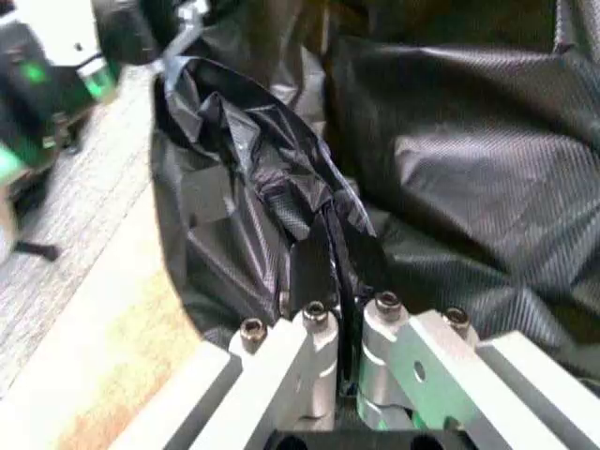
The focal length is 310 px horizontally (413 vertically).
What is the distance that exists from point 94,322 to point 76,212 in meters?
0.273

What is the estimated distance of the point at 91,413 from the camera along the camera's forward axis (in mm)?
528

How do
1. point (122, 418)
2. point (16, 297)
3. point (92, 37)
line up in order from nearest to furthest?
point (92, 37) → point (122, 418) → point (16, 297)

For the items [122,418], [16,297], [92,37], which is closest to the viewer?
[92,37]

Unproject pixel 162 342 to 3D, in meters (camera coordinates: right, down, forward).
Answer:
(-0.238, 0.156, 0.543)

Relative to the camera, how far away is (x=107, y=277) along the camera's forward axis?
0.643m

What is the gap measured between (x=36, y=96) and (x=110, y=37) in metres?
0.045

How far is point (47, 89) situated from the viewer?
16.3cm

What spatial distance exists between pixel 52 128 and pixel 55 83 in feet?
0.065

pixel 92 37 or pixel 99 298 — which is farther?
pixel 99 298

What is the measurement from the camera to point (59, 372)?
1.912 ft

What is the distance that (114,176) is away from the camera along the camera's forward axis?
780 mm

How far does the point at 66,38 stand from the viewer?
15.9cm

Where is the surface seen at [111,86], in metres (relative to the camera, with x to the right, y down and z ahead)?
(-0.112, -0.064, 0.184)

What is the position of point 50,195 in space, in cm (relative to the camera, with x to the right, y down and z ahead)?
(-66.0, -6.2, 81.1)

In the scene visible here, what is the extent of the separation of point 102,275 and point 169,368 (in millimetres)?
261

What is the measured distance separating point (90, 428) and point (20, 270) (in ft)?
1.378

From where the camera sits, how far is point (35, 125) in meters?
0.165

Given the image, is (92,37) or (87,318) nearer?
(92,37)

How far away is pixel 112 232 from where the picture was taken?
697mm

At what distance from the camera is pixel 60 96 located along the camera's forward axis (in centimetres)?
16.8

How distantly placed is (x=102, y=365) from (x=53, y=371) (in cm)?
11.8

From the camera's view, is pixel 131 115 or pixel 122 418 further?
pixel 131 115
